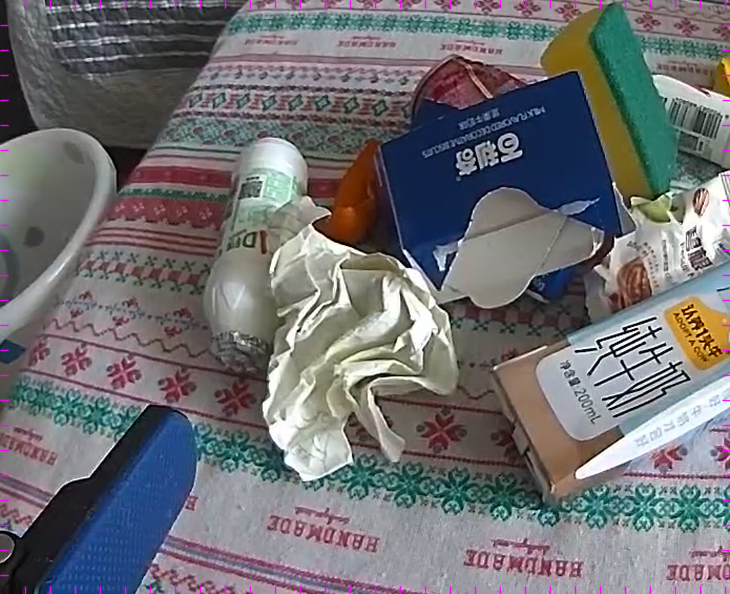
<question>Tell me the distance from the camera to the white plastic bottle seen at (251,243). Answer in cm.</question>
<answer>26.7</answer>
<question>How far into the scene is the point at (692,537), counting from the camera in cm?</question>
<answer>19.9</answer>
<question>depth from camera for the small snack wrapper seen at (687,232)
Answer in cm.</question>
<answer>26.0</answer>
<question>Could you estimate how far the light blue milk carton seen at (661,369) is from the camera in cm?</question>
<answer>20.2</answer>
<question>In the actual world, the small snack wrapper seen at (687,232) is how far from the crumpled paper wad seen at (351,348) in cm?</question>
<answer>15.6</answer>
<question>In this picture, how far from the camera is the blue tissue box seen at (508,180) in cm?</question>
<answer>23.7</answer>
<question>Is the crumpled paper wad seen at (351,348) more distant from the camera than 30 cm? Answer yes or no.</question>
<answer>No.</answer>
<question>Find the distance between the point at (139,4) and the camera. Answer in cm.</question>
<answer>55.3</answer>
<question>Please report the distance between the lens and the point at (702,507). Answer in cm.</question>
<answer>20.5</answer>
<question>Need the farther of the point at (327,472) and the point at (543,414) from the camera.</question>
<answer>point at (327,472)</answer>
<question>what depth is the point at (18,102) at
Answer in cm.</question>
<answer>74.8</answer>
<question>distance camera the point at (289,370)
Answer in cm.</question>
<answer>23.8</answer>
